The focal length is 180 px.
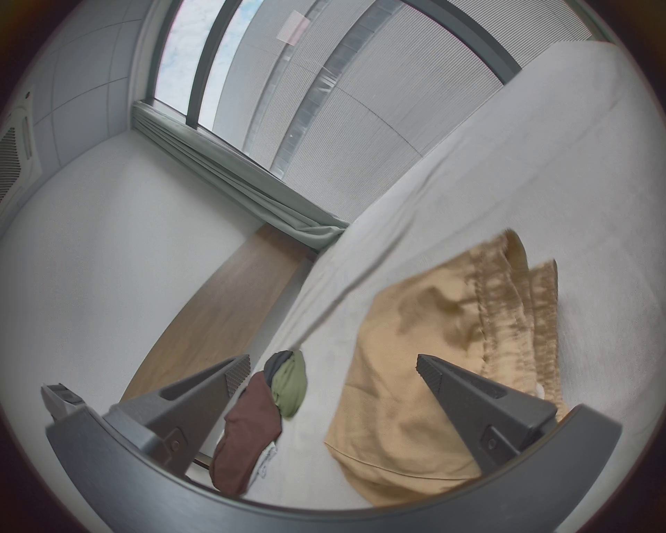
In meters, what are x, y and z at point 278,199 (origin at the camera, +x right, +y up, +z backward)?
(-0.352, 0.443, -1.106)

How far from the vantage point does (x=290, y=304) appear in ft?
3.598

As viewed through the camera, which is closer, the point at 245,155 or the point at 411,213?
the point at 411,213

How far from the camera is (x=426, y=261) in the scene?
0.902 feet

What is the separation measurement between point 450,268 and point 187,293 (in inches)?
44.21

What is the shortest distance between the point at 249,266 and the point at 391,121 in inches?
44.46

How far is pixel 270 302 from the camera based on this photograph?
1.014 meters

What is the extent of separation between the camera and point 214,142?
3.199ft

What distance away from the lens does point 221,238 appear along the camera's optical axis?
1.068 metres

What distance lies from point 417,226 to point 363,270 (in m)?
0.177

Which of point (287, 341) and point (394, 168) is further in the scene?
point (394, 168)

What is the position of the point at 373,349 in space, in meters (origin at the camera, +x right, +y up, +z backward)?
(0.047, -0.092, -0.190)

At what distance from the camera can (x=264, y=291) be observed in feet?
3.363

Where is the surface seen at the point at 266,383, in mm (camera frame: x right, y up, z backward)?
(-171, -303, -405)

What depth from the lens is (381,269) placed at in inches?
15.36

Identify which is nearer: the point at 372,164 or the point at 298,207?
the point at 372,164

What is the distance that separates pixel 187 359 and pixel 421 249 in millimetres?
1025

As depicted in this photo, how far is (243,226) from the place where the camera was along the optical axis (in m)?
1.201

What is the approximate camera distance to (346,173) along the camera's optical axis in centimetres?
97.0

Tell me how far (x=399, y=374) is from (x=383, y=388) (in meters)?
0.019

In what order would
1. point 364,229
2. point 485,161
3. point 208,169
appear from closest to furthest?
point 485,161
point 364,229
point 208,169

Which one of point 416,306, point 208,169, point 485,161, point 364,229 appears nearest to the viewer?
point 416,306

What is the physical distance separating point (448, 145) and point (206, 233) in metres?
1.378
